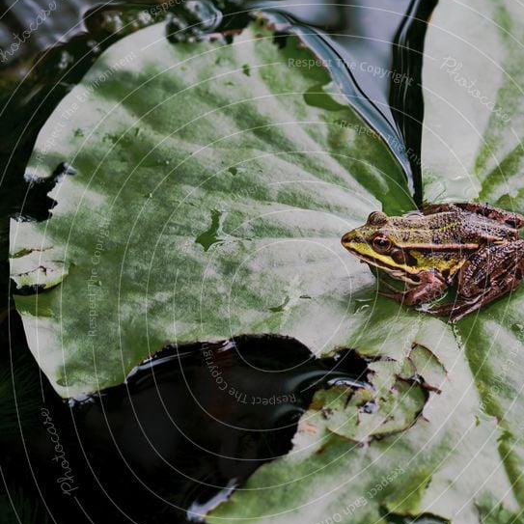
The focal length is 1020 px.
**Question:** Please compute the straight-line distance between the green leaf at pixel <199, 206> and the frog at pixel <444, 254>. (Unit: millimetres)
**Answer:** 58

